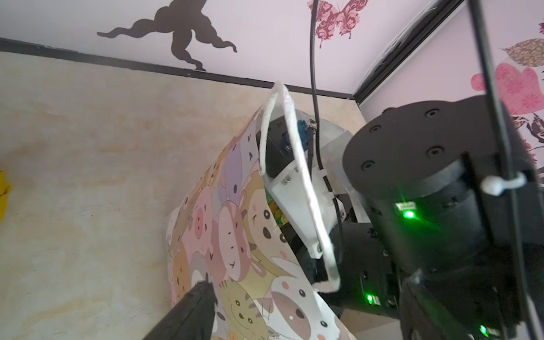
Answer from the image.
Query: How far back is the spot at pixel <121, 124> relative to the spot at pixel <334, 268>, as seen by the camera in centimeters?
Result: About 28.9 centimetres
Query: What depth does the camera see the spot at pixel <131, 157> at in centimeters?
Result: About 43.4 centimetres
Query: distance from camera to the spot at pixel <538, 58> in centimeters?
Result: About 47.8 centimetres
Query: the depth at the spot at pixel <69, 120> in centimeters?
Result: About 41.8 centimetres
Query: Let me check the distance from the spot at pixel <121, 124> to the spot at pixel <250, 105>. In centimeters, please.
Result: About 26.1 centimetres
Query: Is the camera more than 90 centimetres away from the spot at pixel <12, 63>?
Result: No
